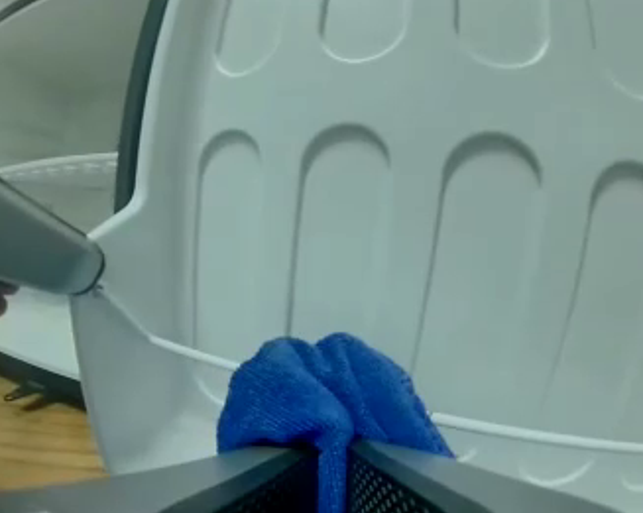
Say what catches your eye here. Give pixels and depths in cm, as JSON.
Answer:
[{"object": "bunched blue cloth", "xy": [319, 399], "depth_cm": 9.4}]

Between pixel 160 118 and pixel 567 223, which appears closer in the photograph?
pixel 567 223

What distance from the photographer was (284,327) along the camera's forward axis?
0.141 meters

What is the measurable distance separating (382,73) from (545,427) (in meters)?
0.171

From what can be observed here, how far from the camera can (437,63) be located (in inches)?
4.29

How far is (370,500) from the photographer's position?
75mm

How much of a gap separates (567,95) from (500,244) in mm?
68

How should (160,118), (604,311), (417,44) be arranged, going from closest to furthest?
(604,311) → (417,44) → (160,118)

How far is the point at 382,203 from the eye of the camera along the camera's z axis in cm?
12.1

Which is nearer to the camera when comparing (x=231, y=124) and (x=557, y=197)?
(x=557, y=197)

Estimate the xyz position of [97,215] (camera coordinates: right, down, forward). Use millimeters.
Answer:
(-383, -79, 448)

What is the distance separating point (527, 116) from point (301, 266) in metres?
0.114

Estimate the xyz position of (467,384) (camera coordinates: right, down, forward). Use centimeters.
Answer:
(6.2, 5.4, 11.1)

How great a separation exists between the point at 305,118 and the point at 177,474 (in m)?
0.141

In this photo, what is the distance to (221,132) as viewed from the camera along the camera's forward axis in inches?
5.81

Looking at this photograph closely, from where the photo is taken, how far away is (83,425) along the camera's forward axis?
0.757 feet

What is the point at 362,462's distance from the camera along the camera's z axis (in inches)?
3.21

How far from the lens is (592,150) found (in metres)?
0.089
